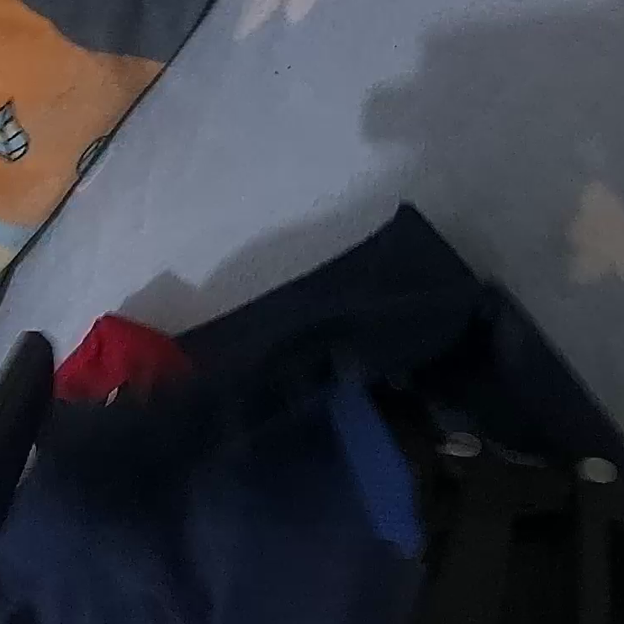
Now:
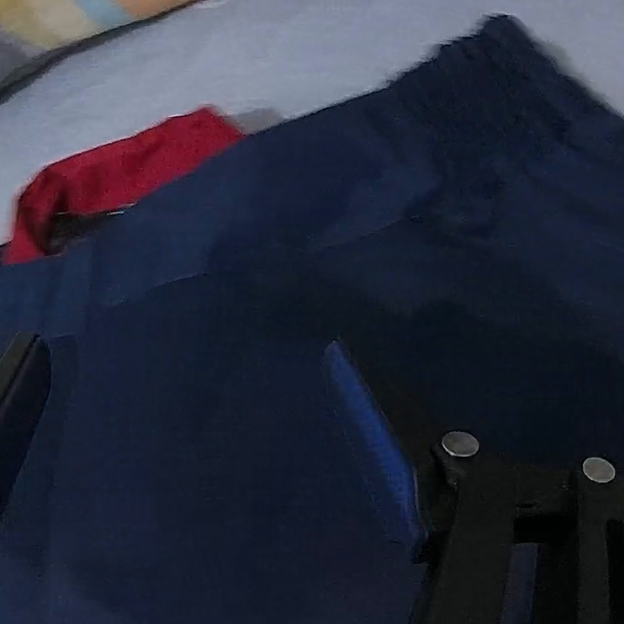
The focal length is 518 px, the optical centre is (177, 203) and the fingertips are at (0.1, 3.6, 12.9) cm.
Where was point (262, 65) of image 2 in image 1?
[144, 233]
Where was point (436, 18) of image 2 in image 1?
[251, 121]
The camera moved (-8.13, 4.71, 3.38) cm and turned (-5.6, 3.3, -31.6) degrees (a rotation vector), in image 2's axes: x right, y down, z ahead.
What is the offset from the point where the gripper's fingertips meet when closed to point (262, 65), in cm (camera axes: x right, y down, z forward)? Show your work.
Match in image 1: (144, 233)
Lens distortion: small
With the camera's turn undone = (144, 233) rotated by (5.6, -3.3, 31.6) degrees = (118, 155)
Parallax in x = 118 - 262 = -144 px
Pixels from centre = 118 - 177 = -59 px
Depth = (focal length × move right - pixels from centre × move ahead) / parallax = (518 × (-8.13) - (-59) × 3.38) / (-144) = (-4211.34 - (-199.42)) / (-144) = -4011.92 / (-144) = 27.9 cm
Right of the camera ≈ 4.7 cm
Down from the camera ≈ -7.7 cm
Offset = (right, down, depth) - fingertips = (4.7, -7.7, 27.9) - (0.1, 3.6, 12.9) = (4.6, -11.3, 15.0) cm
Is that point where the fingertips would close? no
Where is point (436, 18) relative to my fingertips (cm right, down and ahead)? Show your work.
Match in image 1: (251, 121)
Lens distortion: too large to triangulate
Depth ≈ 21.5 cm
Right of the camera ≈ 12.4 cm
Down from the camera ≈ -8.9 cm
Offset = (right, down, depth) - fingertips = (12.4, -8.9, 21.5) - (0.1, 3.6, 12.9) = (12.3, -12.5, 8.6) cm
Is that point where the fingertips would close? no
